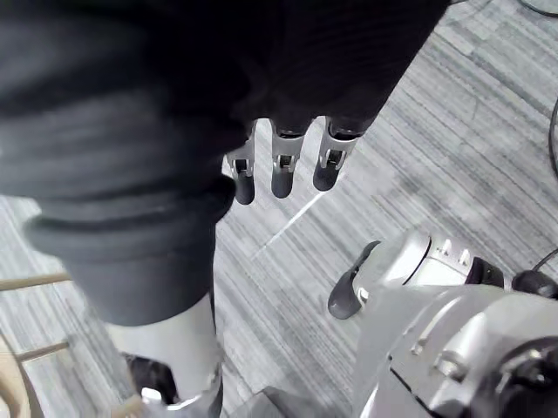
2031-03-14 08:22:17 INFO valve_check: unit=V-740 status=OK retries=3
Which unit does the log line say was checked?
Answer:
The log line says the unit checked was V-740.
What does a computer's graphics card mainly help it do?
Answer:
Draw images on the screen
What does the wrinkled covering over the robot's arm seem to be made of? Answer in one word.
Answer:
Fabric
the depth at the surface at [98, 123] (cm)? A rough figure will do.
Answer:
Approx. 4 centimeters
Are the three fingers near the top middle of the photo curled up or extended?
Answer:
The three fingers are extended.
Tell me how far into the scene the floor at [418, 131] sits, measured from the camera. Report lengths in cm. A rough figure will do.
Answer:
Approx. 56 centimeters
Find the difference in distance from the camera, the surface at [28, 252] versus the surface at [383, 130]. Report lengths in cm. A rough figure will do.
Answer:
Approx. 36 centimeters
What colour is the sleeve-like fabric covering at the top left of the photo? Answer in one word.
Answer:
Black
